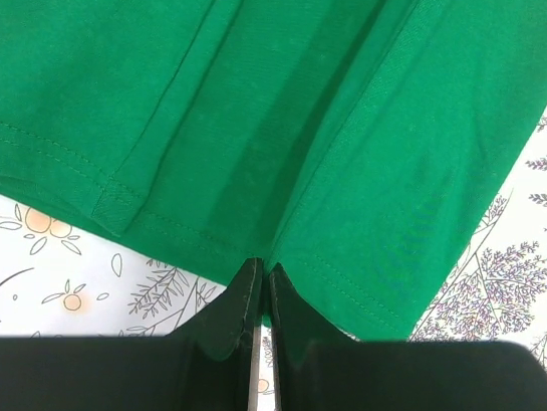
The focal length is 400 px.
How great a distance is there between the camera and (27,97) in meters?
0.148

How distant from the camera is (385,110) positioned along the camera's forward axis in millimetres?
169

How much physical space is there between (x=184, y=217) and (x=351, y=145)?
7.9 centimetres

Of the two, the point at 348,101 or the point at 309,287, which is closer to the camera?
the point at 348,101

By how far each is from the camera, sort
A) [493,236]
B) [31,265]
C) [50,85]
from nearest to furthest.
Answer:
[50,85] < [31,265] < [493,236]

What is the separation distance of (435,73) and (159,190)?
0.127 meters

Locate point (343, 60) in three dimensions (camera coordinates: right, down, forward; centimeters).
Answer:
(2.9, -5.9, 16.4)

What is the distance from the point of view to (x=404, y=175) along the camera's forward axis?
0.176m

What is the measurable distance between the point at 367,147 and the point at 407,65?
0.036 metres

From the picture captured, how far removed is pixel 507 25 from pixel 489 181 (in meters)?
0.066

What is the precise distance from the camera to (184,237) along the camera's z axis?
6.95 inches

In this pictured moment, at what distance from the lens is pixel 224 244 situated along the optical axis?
0.589ft

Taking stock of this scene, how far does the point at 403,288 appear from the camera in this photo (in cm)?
19.2

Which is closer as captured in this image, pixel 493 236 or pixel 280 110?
pixel 280 110

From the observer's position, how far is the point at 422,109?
0.562 ft

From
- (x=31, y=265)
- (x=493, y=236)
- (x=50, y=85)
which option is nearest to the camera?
(x=50, y=85)

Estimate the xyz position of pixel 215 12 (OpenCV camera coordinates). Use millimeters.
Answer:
(-22, -72, 148)

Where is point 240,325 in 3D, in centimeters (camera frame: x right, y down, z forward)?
(-0.7, 2.6, 8.4)

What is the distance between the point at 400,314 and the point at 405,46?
0.405 ft

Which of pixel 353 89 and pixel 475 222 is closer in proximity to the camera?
pixel 353 89

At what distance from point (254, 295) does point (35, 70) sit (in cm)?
12.0

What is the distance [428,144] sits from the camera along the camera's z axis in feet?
0.574

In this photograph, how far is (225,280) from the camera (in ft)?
0.601
